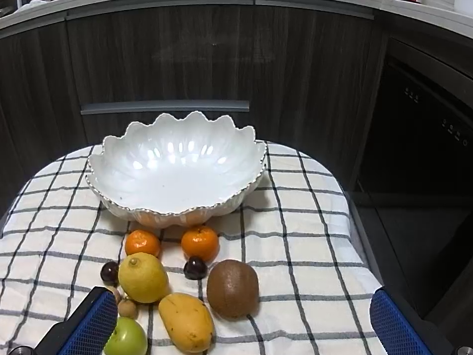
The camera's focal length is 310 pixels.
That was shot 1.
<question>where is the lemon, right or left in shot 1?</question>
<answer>Left.</answer>
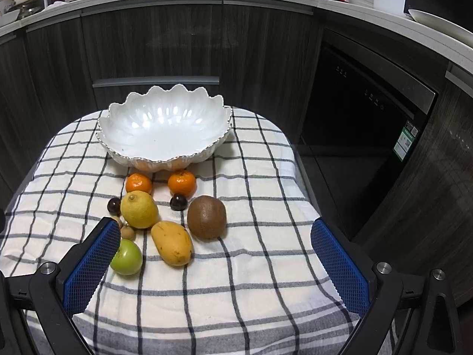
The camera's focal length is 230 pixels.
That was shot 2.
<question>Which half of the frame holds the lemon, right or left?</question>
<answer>Left.</answer>
